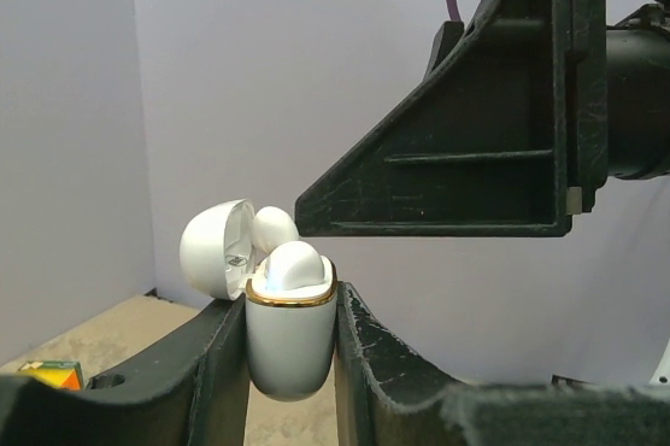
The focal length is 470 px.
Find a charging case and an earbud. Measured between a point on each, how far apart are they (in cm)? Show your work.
Charging case: pixel (289, 291), depth: about 11.1 cm
Earbud: pixel (294, 264), depth: about 11.5 cm
Difference across the image: about 0.6 cm
Depth difference = 11.5 - 11.1 = 0.4 cm
Straight-line distance = sqrt(difference across the image^2 + depth difference^2) = sqrt(0.6^2 + 0.4^2) = 0.7 cm
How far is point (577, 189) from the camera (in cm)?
14.9
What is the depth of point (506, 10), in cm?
14.0
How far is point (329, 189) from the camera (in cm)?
15.2
